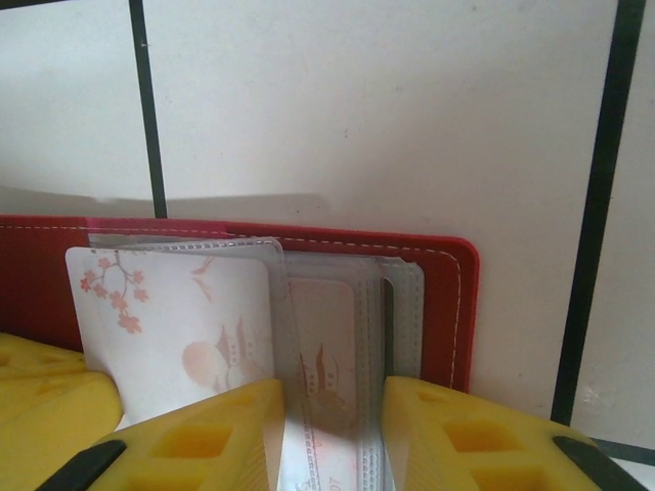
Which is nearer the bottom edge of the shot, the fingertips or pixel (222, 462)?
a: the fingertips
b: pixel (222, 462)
b
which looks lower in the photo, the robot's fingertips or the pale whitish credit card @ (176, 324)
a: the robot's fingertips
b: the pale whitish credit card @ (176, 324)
a
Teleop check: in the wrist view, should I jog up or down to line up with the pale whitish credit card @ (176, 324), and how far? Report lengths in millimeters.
up: 14 mm
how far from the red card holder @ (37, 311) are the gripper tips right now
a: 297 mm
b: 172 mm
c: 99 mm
c
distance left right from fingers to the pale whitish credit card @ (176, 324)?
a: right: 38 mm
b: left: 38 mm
b
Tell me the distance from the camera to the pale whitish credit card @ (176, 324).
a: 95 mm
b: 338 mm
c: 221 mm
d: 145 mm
a
